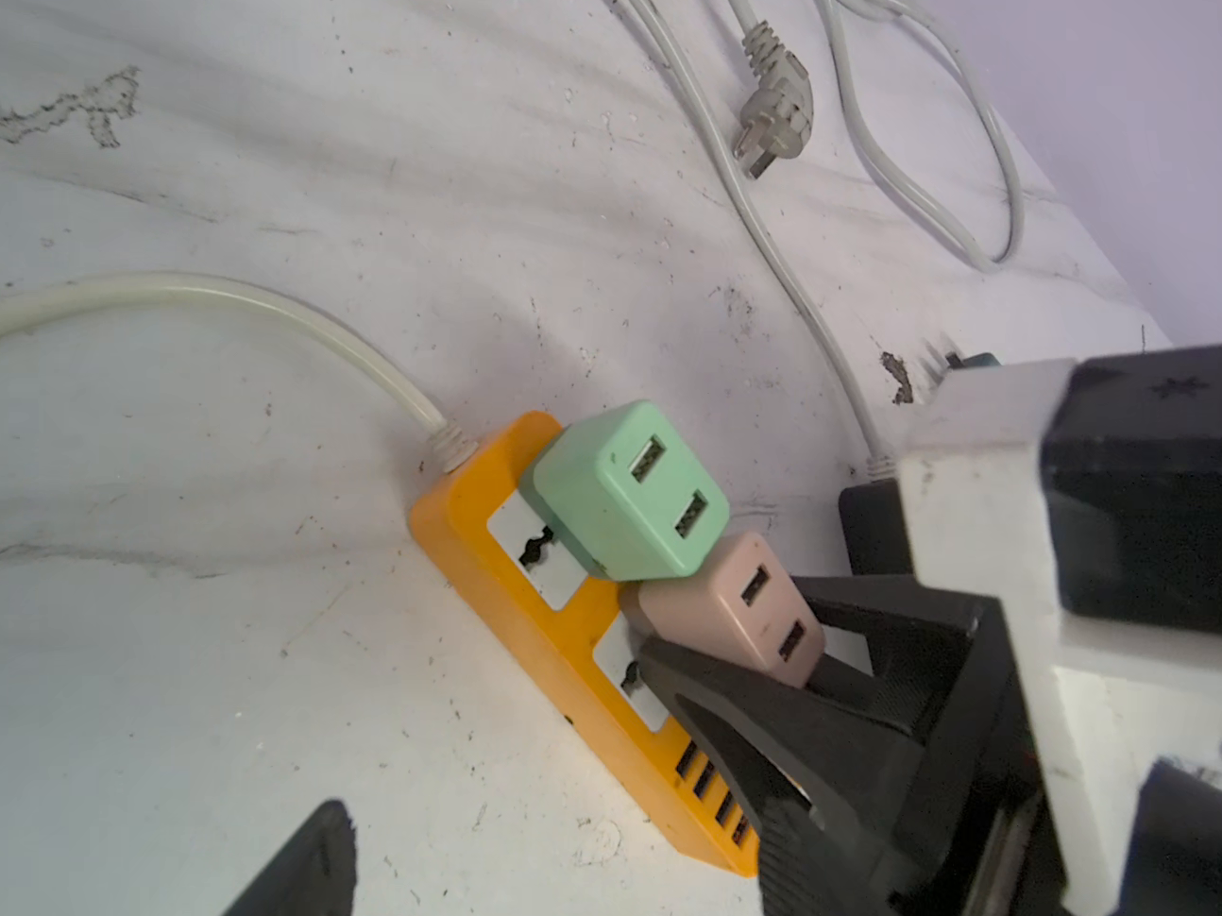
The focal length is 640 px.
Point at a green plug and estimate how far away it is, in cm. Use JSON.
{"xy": [621, 492], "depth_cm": 15.3}
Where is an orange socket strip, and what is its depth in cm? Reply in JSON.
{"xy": [460, 509], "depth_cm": 17.9}
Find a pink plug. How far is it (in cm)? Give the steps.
Pixel: (731, 611)
Endpoints: (711, 656), (754, 532)
Size in pixels = √((754 − 711)² + (656 − 532)²) = 131 px
Real size ≈ 3.4 cm
Distance = focal length × real size ÷ size in pixels = 640 × 3.4 ÷ 131 = 16.6 cm
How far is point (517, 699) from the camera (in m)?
0.21
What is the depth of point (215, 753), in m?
0.17
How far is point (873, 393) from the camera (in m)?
0.34
